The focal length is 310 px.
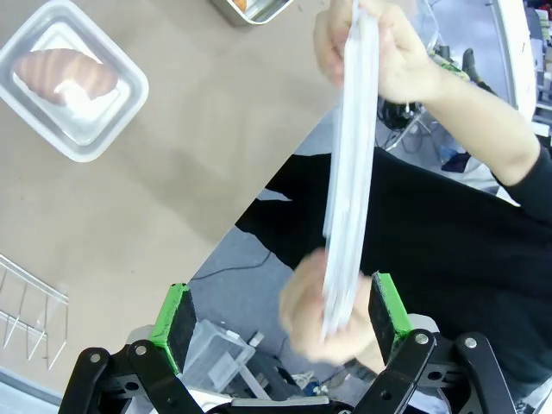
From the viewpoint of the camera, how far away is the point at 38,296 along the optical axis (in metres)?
0.367

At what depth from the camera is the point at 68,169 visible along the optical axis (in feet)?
1.163

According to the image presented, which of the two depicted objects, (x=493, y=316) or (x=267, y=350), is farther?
(x=267, y=350)

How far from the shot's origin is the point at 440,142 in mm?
2335

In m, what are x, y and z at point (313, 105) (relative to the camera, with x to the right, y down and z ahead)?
(0.069, -0.197, 0.548)

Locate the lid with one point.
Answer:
[349, 165]

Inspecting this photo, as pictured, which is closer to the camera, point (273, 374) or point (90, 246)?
point (90, 246)

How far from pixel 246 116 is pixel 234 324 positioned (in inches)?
62.48

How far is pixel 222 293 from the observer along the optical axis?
1707 millimetres

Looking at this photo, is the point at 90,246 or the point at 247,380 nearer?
the point at 90,246

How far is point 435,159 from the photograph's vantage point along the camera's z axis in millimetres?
2363

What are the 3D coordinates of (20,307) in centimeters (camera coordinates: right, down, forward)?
(-39.3, 14.4, 35.1)

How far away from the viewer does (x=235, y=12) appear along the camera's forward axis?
37.2 cm

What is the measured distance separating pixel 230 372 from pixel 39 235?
1688mm

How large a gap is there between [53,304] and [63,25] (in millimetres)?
403

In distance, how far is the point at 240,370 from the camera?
1782mm

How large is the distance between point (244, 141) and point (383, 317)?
1.400 ft

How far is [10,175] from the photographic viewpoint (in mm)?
307
